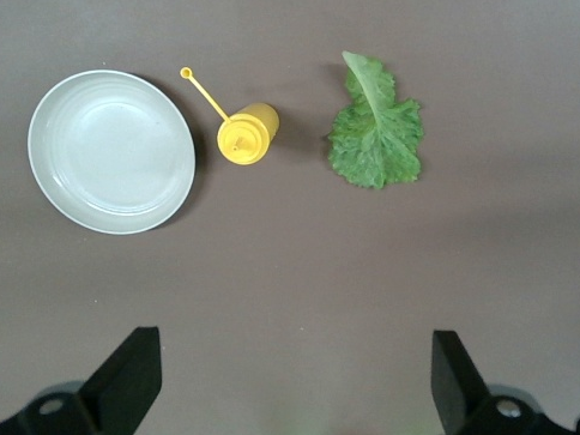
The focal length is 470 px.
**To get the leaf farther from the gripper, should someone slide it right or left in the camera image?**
Right.

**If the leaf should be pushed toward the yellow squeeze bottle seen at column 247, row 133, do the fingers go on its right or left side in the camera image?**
Right.

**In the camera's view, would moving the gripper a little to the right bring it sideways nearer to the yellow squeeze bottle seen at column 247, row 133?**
No.

